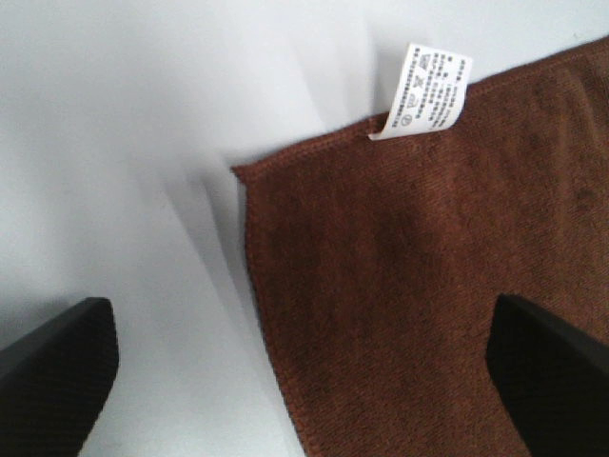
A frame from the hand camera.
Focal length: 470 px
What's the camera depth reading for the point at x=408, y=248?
158 mm.
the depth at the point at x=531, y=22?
184 mm.
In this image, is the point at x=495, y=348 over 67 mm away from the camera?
Yep.
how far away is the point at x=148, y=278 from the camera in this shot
131 mm.
